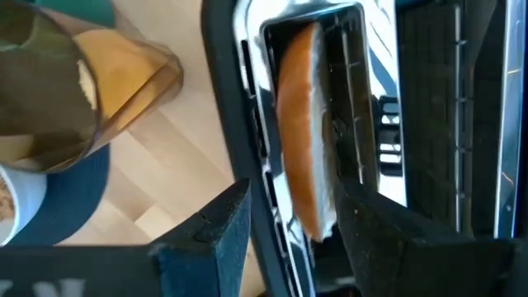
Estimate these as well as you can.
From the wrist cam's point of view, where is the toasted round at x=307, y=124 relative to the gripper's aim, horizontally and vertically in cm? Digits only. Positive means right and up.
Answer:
(0.5, 3.0)
